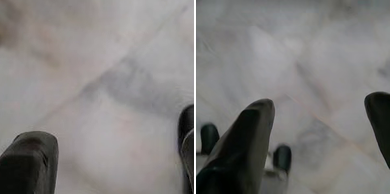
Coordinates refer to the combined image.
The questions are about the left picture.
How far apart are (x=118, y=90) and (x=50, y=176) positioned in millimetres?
570

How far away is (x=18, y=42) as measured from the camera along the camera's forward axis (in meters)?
0.69

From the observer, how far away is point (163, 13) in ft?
2.10

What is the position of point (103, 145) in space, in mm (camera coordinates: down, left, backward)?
(99, -13, -654)

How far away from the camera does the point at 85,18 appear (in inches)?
26.35

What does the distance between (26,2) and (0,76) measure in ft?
0.53

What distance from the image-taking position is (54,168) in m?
0.09

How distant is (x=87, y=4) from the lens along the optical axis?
66.9cm

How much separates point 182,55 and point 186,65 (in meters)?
0.02

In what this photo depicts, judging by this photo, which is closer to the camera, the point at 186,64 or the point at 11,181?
the point at 11,181

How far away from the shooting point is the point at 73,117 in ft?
2.19

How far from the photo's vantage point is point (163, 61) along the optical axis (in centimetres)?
63.7

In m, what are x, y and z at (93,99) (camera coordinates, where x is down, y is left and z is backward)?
(0.006, 0.008, -0.660)

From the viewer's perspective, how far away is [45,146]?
8.5 centimetres

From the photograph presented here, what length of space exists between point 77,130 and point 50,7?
25.8 cm

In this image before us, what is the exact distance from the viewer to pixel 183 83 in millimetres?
628

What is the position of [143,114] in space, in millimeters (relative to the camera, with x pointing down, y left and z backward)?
(34, -90, -641)

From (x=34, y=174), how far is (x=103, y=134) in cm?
58.9

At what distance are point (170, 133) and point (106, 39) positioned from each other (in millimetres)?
225
